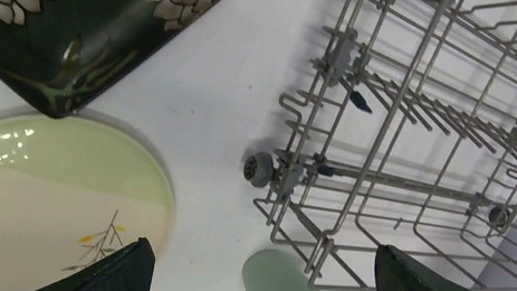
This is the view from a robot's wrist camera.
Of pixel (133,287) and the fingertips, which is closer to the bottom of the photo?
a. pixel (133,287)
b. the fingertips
a.
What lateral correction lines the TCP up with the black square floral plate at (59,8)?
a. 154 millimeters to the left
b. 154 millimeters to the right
a.
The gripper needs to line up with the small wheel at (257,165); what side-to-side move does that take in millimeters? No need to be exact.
19 millimeters to the left
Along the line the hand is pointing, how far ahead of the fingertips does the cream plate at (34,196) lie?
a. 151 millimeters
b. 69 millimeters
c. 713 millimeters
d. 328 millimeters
a.
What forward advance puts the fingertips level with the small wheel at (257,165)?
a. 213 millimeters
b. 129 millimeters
a.
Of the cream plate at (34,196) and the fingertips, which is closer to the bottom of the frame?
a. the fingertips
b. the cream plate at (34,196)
a.
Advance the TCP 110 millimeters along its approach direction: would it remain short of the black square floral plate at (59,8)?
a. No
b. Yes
b.
